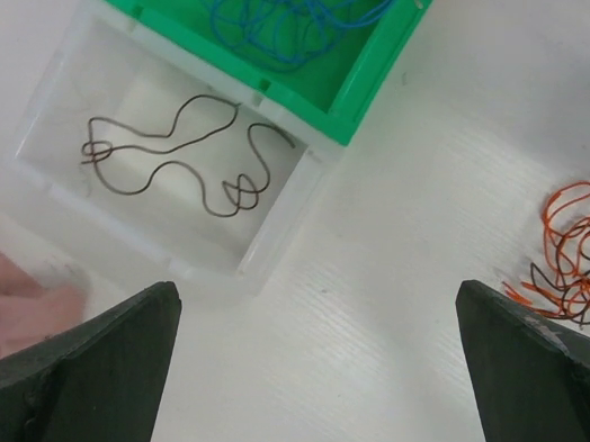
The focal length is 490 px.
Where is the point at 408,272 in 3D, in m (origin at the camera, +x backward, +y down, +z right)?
(-0.358, 0.039, 0.085)

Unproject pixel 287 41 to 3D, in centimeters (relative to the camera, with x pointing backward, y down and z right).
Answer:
(-35.9, -13.2, -0.5)

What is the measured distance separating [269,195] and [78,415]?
0.283 m

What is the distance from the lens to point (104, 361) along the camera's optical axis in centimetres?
9.9

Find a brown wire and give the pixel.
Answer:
[176, 162]

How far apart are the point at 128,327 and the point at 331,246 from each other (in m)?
0.262

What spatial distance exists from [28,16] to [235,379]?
32.6cm

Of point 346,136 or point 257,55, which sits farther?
point 257,55

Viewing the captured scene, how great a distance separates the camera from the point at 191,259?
0.312 metres

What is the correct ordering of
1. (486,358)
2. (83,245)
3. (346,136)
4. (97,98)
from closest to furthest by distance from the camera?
(486,358) → (346,136) → (97,98) → (83,245)

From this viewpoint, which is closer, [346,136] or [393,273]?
[346,136]

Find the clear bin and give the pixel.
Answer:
(125, 90)

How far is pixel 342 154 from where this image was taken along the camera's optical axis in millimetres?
360

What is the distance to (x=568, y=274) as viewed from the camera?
340mm

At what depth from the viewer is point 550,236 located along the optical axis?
1.120ft

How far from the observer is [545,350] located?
87 millimetres

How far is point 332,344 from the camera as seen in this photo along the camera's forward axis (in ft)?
1.209

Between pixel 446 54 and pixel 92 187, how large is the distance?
0.271 metres

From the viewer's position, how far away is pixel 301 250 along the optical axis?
14.51 inches
